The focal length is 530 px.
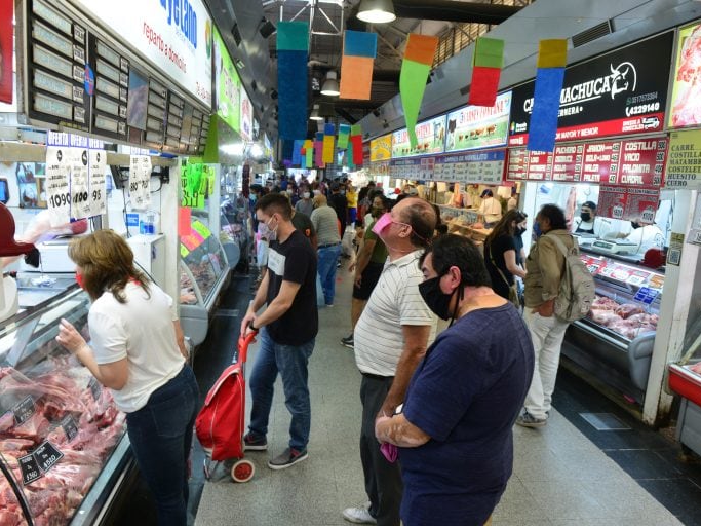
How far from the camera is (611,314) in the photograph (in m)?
5.72

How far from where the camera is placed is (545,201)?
322 inches

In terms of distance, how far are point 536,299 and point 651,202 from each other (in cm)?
200

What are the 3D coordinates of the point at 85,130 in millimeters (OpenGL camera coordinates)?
(-1311, 653, -2601)

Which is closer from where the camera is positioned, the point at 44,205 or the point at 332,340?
the point at 44,205

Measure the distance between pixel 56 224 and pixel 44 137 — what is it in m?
2.00

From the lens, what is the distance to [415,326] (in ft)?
8.06

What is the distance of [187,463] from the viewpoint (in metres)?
3.02

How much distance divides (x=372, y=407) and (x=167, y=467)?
1.07 m

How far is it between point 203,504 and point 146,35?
2.95 metres

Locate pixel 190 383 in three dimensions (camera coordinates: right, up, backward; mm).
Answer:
(-827, -623, -2720)

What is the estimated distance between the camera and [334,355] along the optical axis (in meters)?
6.03

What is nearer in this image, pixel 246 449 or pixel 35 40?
pixel 35 40

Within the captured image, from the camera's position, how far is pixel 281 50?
6.33m

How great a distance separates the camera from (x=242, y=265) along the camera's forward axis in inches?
423

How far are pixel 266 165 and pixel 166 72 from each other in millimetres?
18968

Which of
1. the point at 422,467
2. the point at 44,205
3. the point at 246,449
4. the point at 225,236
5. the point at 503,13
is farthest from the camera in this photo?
the point at 225,236

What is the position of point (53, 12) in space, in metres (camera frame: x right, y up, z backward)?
(-1.21, 1.02, -2.14)

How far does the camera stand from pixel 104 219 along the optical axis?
11.6 feet

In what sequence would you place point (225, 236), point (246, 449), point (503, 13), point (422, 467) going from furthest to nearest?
point (225, 236), point (503, 13), point (246, 449), point (422, 467)

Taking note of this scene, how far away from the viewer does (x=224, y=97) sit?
735 centimetres

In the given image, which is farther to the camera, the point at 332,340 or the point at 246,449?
the point at 332,340

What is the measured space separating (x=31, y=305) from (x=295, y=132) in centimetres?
536
